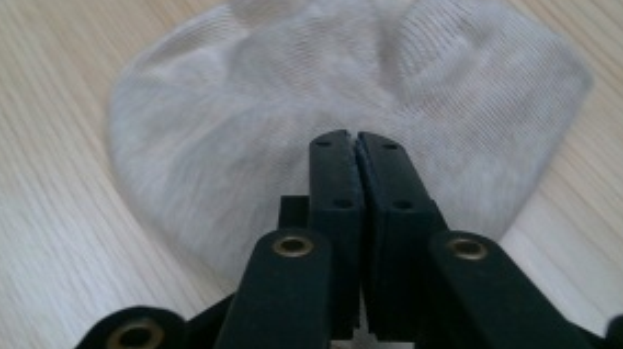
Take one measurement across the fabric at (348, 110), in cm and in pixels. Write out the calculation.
True size ≈ 12.9 cm
Endpoints: (110, 149), (586, 73)
Size in pixels = √((586 − 110)² + (149 − 73)²) = 482 px
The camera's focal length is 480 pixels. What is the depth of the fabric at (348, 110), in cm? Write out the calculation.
Depth = focal length × true size / size in pixels = 480 × 12.9 / 482 = 12.8 cm
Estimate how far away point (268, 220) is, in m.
0.101
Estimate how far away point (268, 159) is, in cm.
10.8
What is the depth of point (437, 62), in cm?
13.1
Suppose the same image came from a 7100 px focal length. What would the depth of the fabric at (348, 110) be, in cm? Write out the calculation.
Depth = focal length × true size / size in pixels = 7100 × 12.9 / 482 = 190.0 cm
